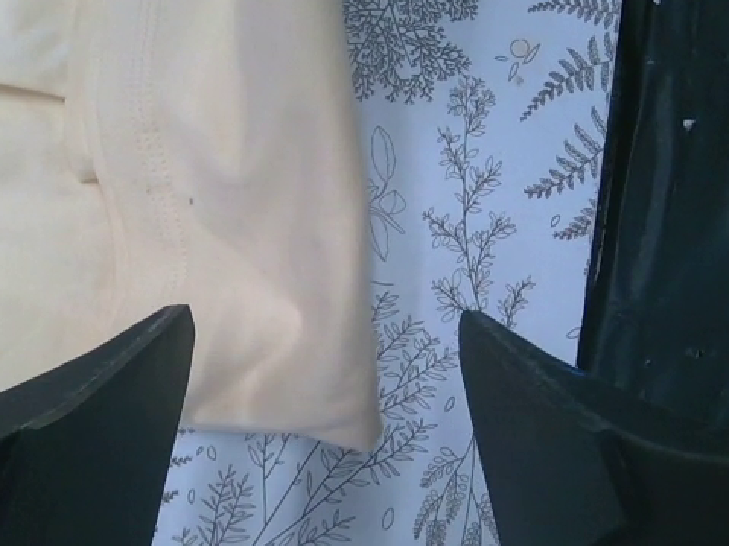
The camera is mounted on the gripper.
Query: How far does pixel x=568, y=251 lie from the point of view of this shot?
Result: 0.231 metres
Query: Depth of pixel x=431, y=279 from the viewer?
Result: 0.225 metres
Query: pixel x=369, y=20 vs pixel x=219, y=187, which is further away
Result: pixel x=369, y=20
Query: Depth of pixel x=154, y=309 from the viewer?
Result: 0.199 metres
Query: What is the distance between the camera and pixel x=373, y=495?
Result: 0.221 metres
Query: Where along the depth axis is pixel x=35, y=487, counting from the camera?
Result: 0.071 metres
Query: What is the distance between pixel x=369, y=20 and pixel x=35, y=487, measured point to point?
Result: 0.200 metres
